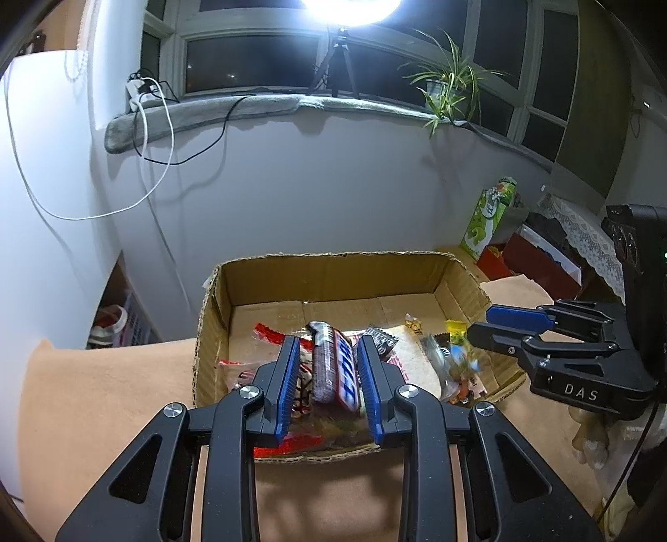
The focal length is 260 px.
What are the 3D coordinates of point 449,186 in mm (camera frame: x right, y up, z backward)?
(376, 282, -700)

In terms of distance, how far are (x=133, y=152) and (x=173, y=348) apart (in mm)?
453

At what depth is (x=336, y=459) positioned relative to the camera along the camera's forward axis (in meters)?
0.117

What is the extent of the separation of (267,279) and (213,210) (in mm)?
395

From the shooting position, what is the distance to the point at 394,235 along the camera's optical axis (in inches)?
30.07

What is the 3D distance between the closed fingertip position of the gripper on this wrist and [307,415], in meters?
0.054

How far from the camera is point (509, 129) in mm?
1419

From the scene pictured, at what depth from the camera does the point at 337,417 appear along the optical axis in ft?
0.464

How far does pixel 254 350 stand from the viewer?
22.7 cm

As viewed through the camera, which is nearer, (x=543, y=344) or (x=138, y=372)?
(x=543, y=344)

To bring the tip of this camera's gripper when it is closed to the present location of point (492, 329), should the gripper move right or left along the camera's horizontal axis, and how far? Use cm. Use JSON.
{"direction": "right", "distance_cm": 10.7}

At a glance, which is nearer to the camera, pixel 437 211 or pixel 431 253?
pixel 431 253

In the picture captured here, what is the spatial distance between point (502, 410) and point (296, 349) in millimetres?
242

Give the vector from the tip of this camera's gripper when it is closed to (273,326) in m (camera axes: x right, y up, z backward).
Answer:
(-0.054, -0.014, -0.117)

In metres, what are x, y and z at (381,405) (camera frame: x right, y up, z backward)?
(0.017, -0.041, -0.075)

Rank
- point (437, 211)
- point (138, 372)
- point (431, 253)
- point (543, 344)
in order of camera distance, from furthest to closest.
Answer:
point (437, 211) → point (431, 253) → point (138, 372) → point (543, 344)

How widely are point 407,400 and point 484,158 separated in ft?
2.847

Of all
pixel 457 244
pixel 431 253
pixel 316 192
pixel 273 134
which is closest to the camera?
pixel 431 253

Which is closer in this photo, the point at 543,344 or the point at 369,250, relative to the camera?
the point at 543,344

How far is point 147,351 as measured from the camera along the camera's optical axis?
20.6 centimetres

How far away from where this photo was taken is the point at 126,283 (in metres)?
0.562

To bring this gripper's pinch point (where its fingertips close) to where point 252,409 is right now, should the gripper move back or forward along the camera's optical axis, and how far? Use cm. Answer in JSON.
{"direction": "back", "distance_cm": 5.8}

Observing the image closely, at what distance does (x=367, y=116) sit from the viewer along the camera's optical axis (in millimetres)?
498

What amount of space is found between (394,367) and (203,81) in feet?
4.507

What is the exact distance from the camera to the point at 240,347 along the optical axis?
22.6cm

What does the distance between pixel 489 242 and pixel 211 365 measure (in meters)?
0.905

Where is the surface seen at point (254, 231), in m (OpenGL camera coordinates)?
(-0.184, 0.115, -0.613)
